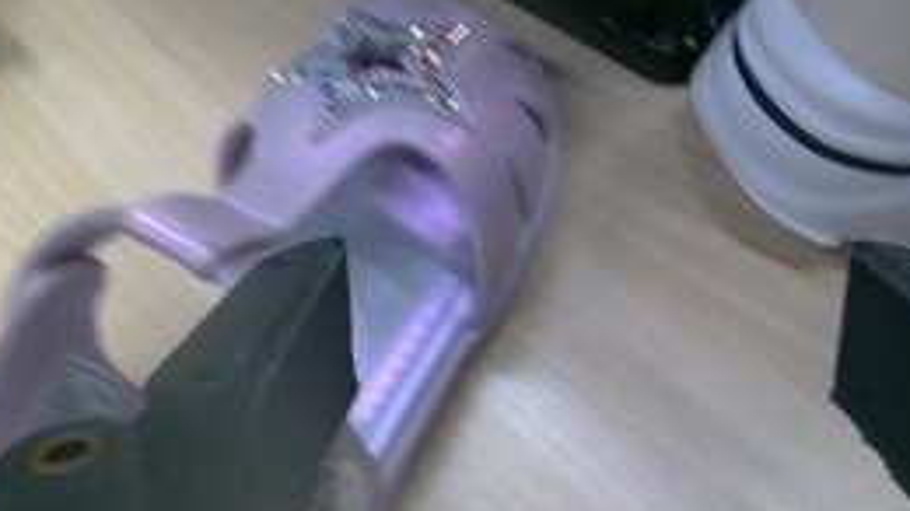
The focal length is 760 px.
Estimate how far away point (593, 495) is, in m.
0.151
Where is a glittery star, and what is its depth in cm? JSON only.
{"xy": [376, 64], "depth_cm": 16.2}
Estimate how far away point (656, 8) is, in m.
0.200
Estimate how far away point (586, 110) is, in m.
0.210
